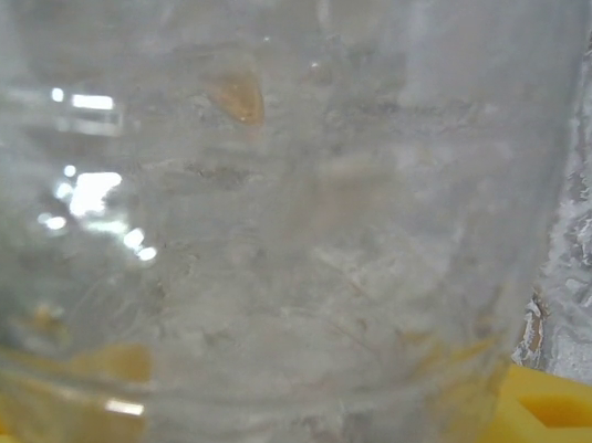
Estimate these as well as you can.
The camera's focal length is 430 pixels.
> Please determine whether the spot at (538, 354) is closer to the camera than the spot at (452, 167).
Yes
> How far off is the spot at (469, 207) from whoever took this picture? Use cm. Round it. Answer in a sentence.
The spot at (469, 207) sits 25 cm from the camera.
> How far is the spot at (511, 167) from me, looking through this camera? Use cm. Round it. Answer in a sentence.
The spot at (511, 167) has a depth from the camera of 26 cm.
